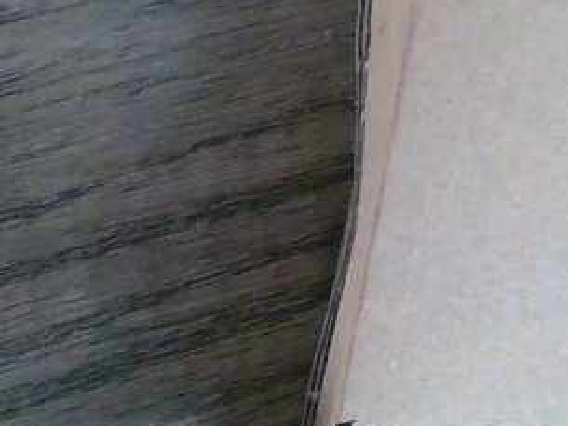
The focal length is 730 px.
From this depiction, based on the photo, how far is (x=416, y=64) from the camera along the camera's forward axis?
112mm

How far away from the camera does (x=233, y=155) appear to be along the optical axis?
0.108 metres

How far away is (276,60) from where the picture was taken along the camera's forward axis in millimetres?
107

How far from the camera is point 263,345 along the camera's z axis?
11.6cm

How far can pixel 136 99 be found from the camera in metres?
0.101

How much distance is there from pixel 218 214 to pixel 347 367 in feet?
0.110

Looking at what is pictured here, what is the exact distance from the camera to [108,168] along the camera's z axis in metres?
0.102

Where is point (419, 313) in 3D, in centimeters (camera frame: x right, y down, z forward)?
(2.2, 1.6, 12.2)

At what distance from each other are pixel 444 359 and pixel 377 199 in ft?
0.100

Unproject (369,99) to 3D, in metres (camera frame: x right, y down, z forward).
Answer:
(0.012, -0.017, 0.112)

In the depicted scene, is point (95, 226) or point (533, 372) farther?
point (533, 372)

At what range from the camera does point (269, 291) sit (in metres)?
0.114

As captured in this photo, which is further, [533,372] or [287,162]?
[533,372]

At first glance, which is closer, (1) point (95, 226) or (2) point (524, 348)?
(1) point (95, 226)

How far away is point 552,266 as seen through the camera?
4.98 inches

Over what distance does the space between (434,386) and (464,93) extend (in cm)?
4.8

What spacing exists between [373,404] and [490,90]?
5.3 centimetres

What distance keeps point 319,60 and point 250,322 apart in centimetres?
4.1

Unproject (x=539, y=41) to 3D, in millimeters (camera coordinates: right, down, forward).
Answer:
(38, -26, 116)

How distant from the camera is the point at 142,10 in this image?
99 millimetres

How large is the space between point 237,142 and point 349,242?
24 millimetres
